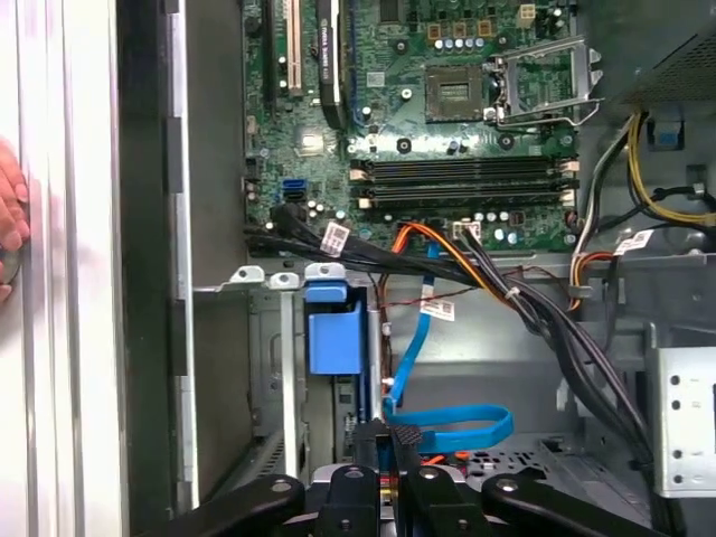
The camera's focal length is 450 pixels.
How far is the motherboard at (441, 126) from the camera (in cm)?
33.6
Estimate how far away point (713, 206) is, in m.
0.32
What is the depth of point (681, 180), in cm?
33.0
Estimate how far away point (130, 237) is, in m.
0.18
